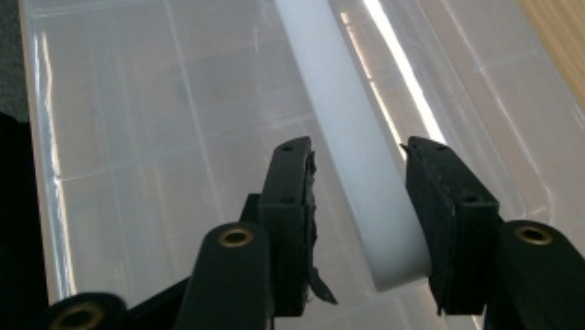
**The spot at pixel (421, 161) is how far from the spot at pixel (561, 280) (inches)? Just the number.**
1.6

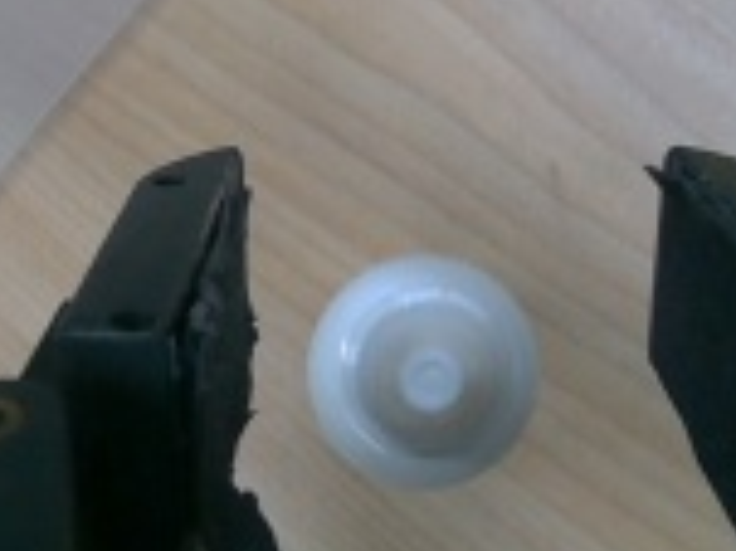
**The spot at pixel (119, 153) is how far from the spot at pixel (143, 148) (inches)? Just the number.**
0.2

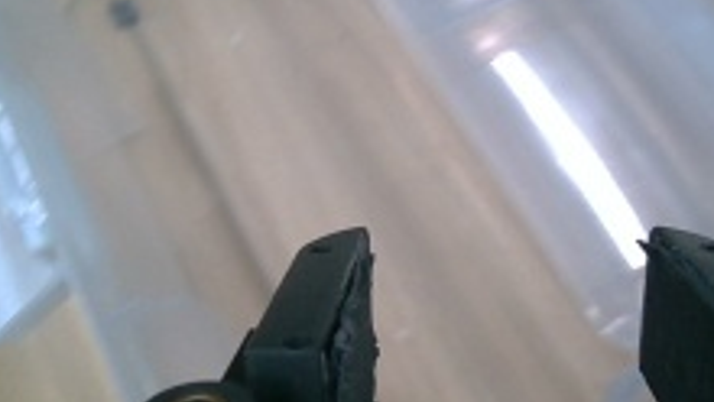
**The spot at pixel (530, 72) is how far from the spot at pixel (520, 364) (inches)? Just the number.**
5.3

